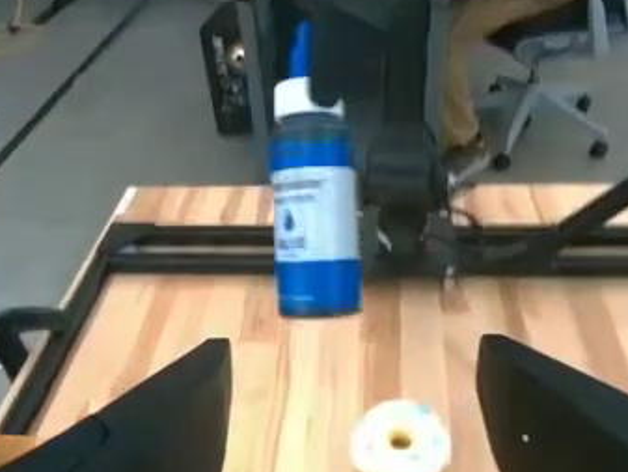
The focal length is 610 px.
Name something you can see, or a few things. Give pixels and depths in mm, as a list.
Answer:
- bottle (314, 193): 236 mm

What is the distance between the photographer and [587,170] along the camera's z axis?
2.347 m

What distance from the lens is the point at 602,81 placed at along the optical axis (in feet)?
9.571

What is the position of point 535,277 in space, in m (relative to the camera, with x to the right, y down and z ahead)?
(0.255, 0.047, 0.695)

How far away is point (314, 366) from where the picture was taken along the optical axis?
0.617m

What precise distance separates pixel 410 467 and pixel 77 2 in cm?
488.2

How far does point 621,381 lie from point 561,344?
0.214ft

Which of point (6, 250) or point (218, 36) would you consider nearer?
point (6, 250)

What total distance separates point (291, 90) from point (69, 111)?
3.219 meters

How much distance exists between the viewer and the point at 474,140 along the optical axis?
2.425 metres

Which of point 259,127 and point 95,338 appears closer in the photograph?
point 95,338

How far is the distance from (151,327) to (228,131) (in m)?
2.171

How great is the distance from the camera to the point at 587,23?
2.067m

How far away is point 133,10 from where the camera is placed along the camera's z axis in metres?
4.296

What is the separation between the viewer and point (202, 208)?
84.9cm

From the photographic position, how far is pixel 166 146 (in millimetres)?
2760

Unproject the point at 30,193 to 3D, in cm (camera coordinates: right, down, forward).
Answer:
(-120.3, -18.1, 254.5)

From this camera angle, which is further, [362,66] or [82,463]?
[362,66]
